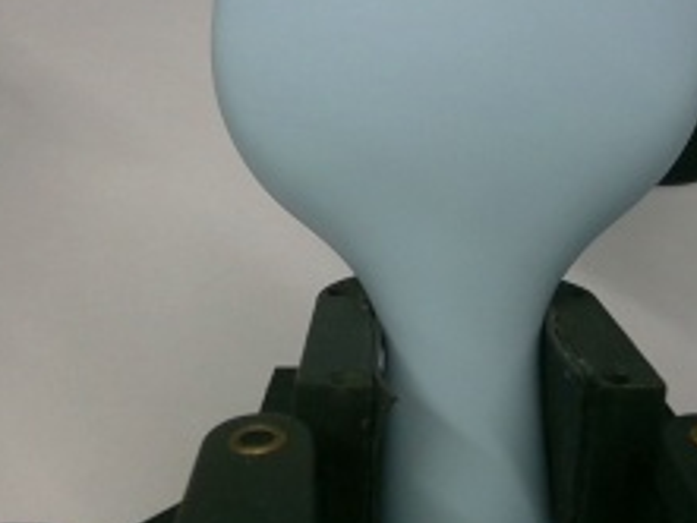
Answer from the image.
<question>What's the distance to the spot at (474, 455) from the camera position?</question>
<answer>8.2cm</answer>
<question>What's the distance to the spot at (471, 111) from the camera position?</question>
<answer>7.7cm</answer>
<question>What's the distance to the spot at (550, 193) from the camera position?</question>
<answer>8.1cm</answer>
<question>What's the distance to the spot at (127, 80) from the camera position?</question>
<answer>32.1cm</answer>
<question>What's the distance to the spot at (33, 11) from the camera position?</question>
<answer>35.9cm</answer>
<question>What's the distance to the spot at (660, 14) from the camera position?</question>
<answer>7.7cm</answer>
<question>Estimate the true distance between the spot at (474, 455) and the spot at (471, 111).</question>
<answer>4.1cm</answer>
